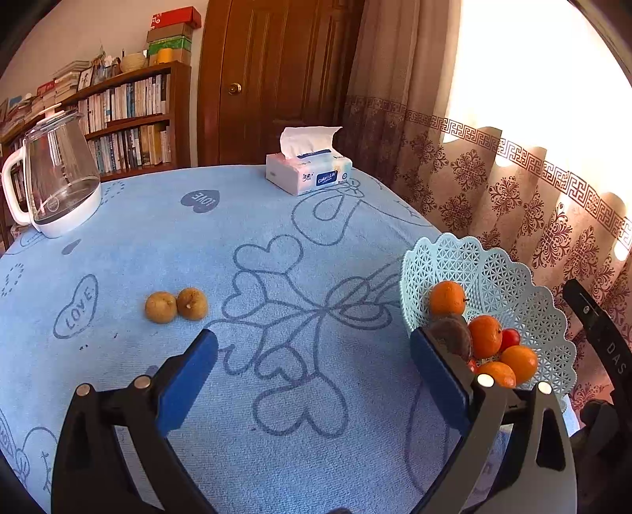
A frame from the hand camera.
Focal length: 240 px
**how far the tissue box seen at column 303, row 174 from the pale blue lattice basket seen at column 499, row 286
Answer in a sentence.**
My estimate is 0.31 m.

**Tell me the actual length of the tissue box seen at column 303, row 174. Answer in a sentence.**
I make the tissue box seen at column 303, row 174 about 0.15 m.

